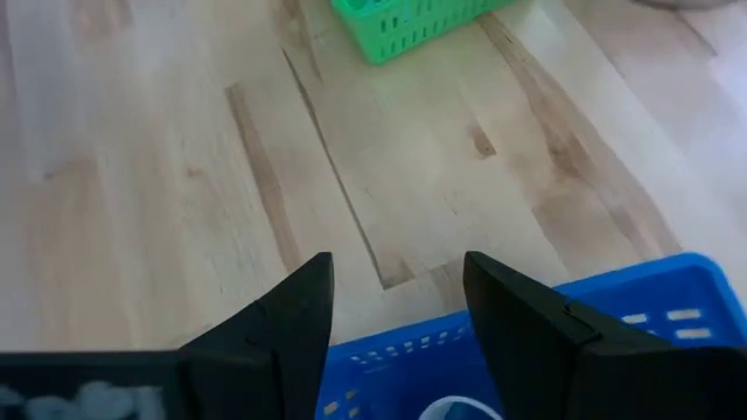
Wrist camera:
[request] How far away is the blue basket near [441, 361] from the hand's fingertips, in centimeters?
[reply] 9.1 centimeters
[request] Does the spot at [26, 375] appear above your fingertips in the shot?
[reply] no
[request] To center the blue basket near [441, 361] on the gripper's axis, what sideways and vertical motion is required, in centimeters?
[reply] right: 2.2 centimeters / down: 7.4 centimeters
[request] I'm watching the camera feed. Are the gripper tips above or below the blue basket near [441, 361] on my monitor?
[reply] above
